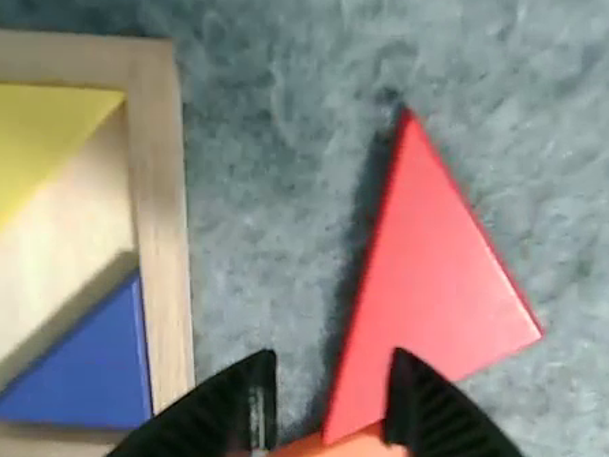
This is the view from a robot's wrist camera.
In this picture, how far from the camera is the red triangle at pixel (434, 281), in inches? Maybe 6 in.
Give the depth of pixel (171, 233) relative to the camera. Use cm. Maybe 15 cm.
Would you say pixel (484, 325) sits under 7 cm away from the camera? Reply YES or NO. NO.
